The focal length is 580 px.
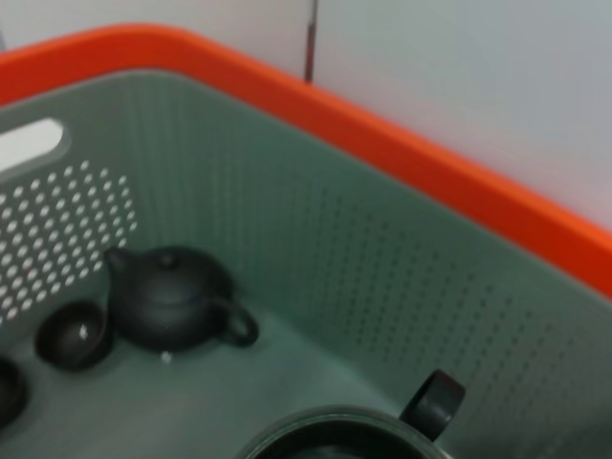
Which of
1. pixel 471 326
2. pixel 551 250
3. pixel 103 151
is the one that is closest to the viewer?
pixel 551 250

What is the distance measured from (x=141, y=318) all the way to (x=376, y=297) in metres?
0.148

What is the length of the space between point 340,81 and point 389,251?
0.095m

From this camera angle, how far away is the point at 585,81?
23.1 centimetres

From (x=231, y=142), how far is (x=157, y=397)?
16.7cm

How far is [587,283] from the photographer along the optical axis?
244 mm

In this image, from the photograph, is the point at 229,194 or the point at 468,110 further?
the point at 229,194

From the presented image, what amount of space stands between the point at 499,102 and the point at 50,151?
0.799 feet

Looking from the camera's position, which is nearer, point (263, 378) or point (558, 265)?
point (558, 265)

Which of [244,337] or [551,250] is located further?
[244,337]

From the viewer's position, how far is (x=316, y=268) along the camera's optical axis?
14.10 inches

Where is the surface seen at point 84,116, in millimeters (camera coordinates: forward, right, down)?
(333, -129, -67)

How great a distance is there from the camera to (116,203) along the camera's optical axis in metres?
0.379

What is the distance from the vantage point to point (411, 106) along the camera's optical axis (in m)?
0.290

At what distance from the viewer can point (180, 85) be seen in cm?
34.9

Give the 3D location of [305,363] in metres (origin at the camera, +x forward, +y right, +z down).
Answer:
(0.394, -0.004, 0.089)

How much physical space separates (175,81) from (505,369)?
24.6 centimetres

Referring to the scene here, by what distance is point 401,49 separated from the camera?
0.915 ft

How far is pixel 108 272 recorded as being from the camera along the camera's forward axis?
0.400m

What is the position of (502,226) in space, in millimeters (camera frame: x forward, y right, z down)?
(259, 85, -3)

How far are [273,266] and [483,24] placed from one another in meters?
0.204

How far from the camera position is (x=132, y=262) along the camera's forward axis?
395 mm

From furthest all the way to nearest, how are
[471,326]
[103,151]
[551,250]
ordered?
[103,151] > [471,326] > [551,250]
